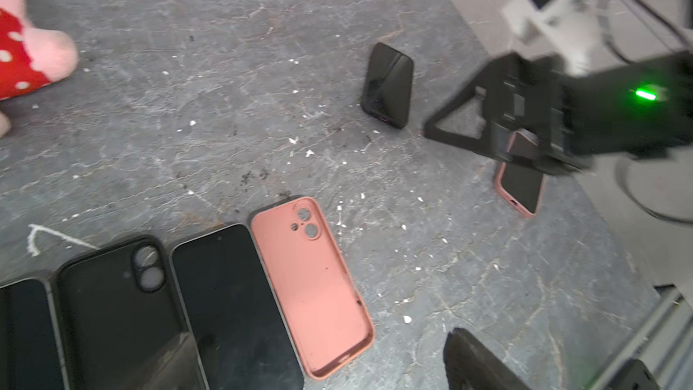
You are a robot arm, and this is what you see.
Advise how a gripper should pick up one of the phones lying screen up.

Grip it gently by its long side edges and avoid pressing on the screen.

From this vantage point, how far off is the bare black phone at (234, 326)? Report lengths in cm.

Roughly 24.4 centimeters

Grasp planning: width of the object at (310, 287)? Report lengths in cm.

Roughly 7.6 centimeters

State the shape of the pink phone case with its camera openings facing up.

It is a long rectangle with rounded corners.

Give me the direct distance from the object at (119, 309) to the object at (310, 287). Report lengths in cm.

Roughly 15.6 centimeters

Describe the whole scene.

Several phones and phone cases, mostly black or pink, are spread out on a grey marble-patterned surface. A dark robotic gripper with a green light reaches in from the upper right, and part of a red and white polka-dot item with pink parts shows in the upper left corner. Dark, blurry gripper tips are also visible along the bottom edge.

